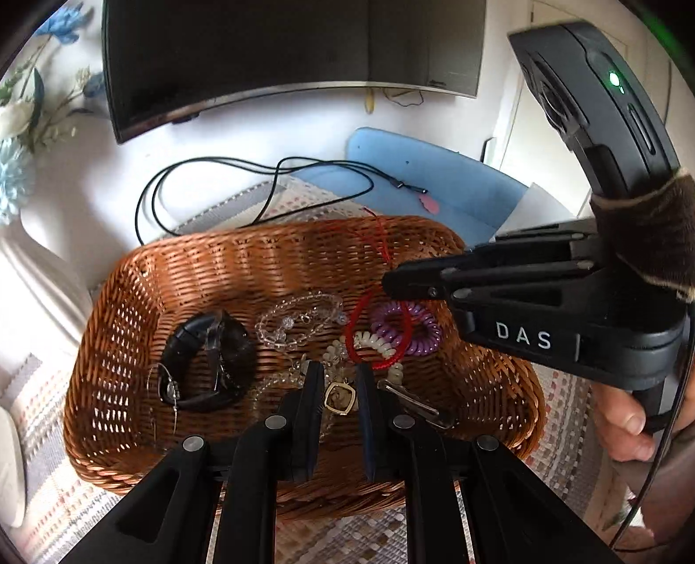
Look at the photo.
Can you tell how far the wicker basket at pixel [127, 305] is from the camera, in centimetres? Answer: 16.6 cm
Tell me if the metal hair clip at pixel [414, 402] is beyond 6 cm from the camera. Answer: yes
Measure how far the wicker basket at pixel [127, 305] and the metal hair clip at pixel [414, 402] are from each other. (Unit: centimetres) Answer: 22.7 cm
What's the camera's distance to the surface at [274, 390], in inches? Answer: 6.1 in
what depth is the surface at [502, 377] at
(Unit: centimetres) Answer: 13.8 cm
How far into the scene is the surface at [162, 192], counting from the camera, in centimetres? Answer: 27.0 cm
